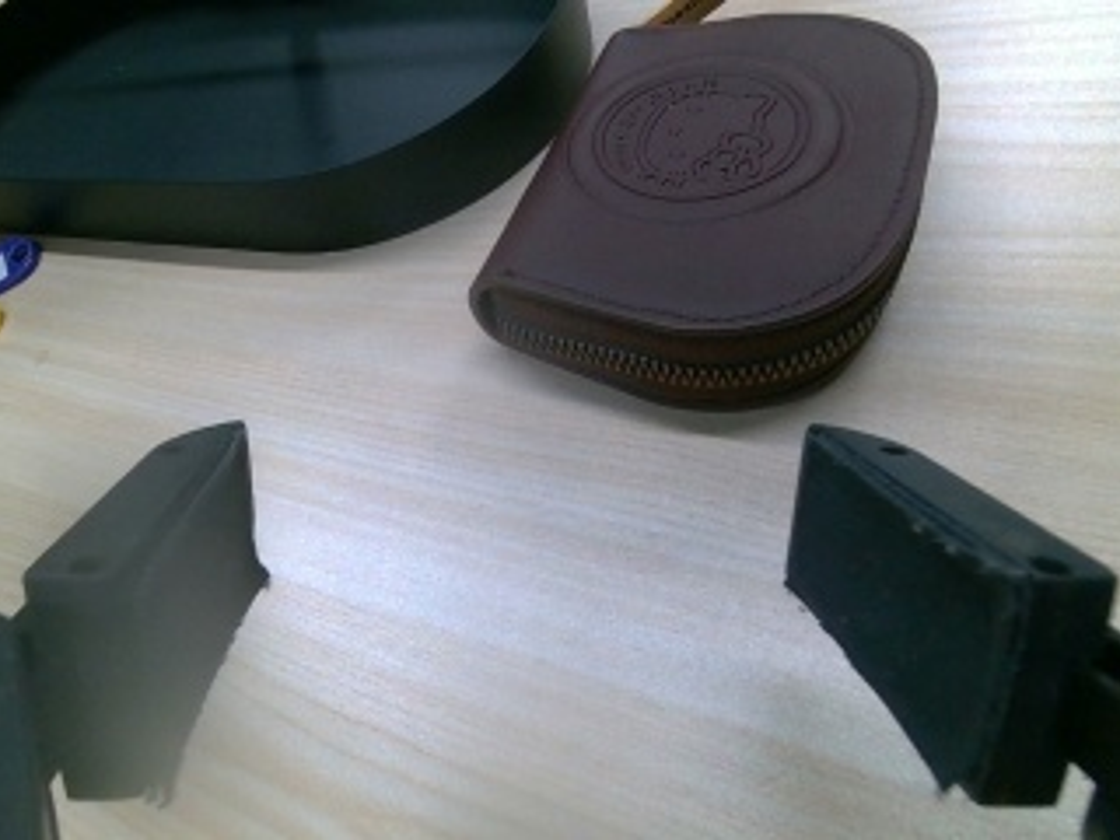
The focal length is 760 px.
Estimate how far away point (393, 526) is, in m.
0.174
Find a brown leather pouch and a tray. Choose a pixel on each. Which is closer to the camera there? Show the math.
Brown leather pouch: pixel (694, 264), depth ≈ 15.6 cm
Tray: pixel (281, 124), depth ≈ 27.7 cm
Compare the depths: 15.6 < 27.7
Closer to the camera: brown leather pouch
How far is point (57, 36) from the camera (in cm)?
36.9
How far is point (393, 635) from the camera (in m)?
0.159
